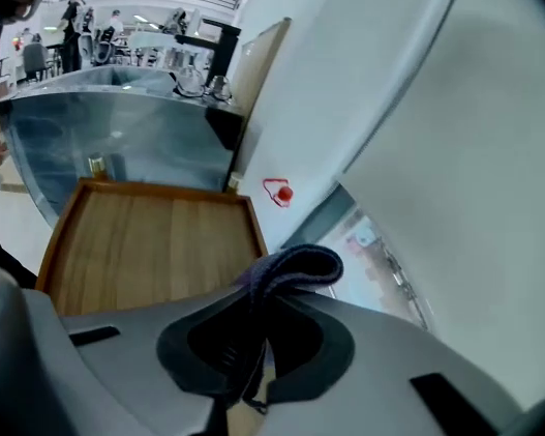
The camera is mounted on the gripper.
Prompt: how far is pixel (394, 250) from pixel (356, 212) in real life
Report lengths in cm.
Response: Roughly 30.0 centimeters.

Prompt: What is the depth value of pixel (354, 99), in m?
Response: Its depth is about 0.244 meters.

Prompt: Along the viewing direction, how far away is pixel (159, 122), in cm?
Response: Its depth is about 18.1 centimeters.

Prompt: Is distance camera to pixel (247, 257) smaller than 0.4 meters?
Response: Yes.

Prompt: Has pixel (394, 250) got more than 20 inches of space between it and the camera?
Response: No.

